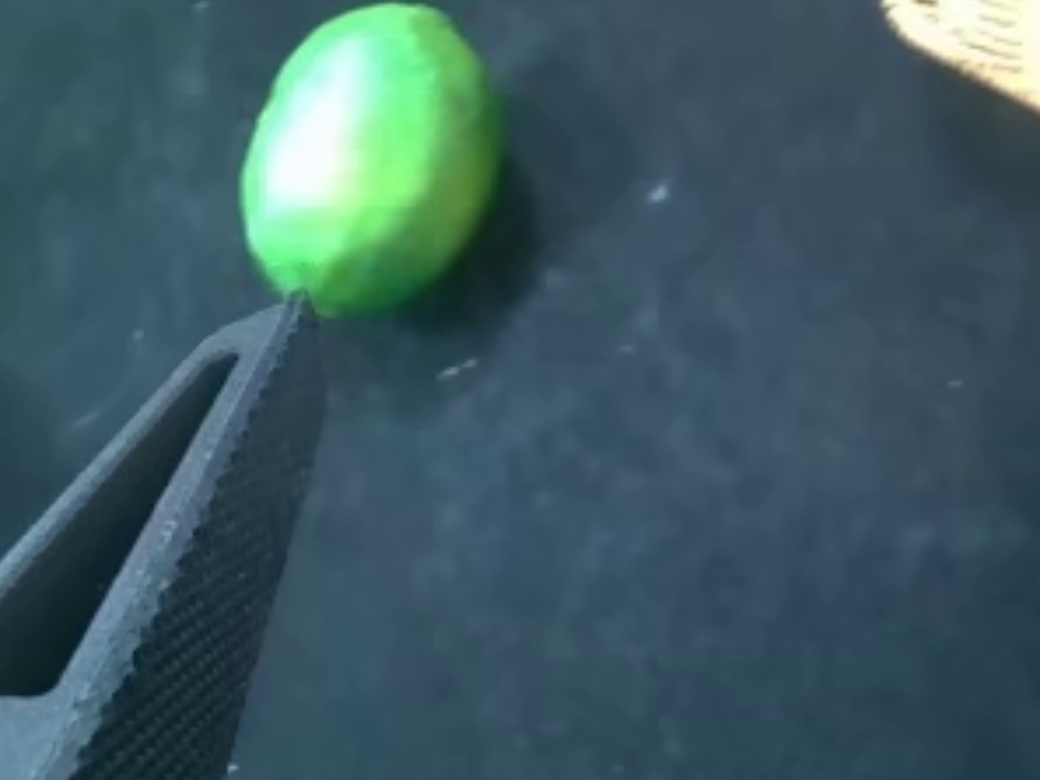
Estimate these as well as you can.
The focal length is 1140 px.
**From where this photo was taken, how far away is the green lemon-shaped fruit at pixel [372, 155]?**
Roughly 27.7 cm.

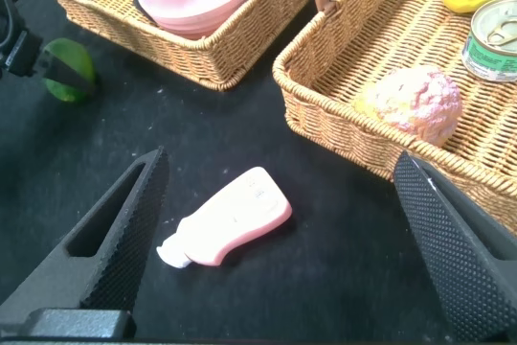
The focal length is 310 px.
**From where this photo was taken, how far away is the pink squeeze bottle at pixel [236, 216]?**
Roughly 25.4 cm.

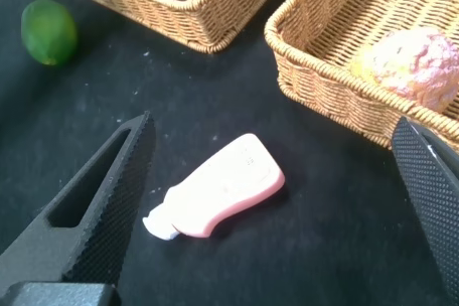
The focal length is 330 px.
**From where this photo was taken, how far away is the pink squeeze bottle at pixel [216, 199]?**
Roughly 25.2 cm.

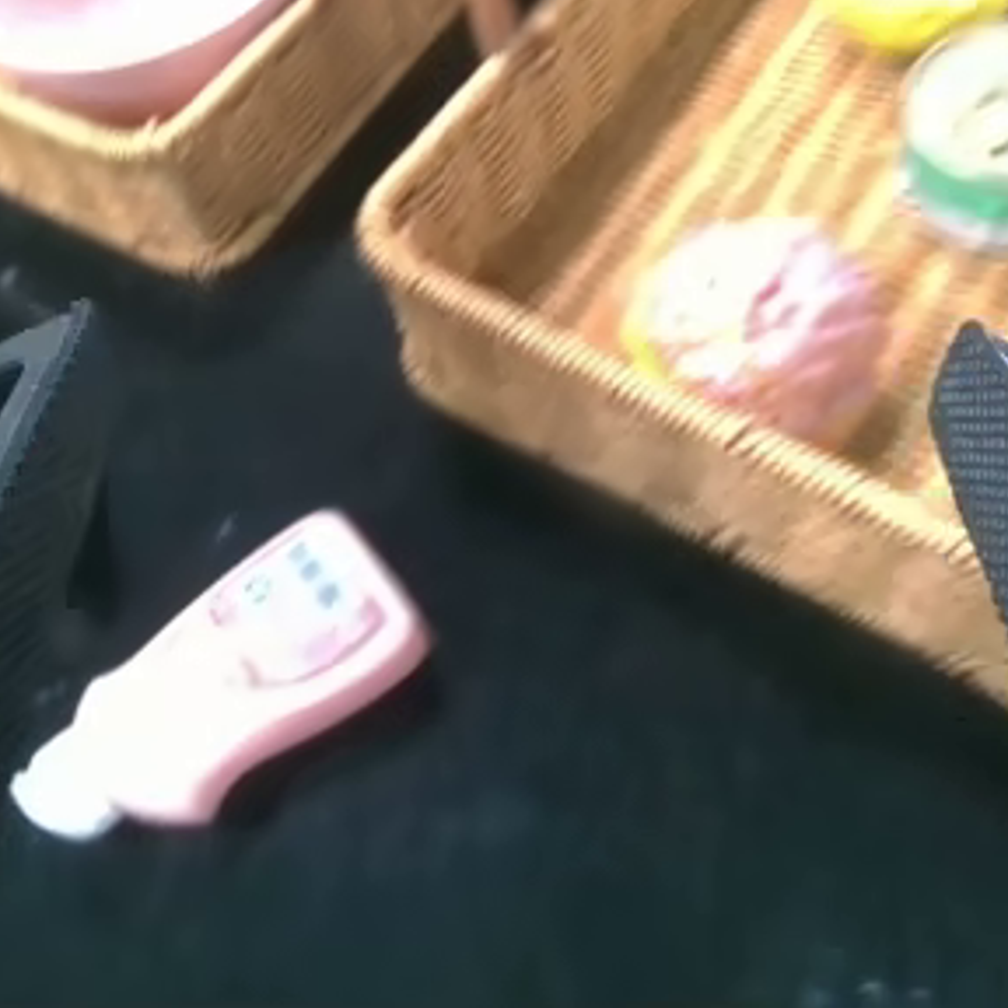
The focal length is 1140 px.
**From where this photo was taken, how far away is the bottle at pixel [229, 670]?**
Roughly 30.9 cm.

